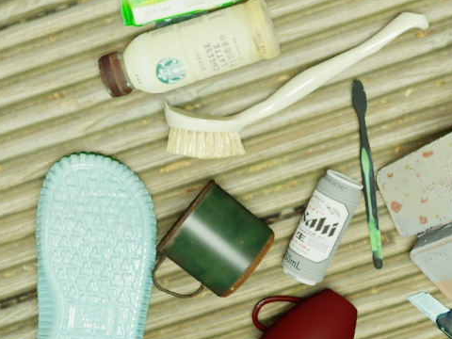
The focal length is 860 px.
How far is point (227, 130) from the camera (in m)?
0.773
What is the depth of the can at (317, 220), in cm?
83.1
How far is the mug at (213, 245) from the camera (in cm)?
81.1
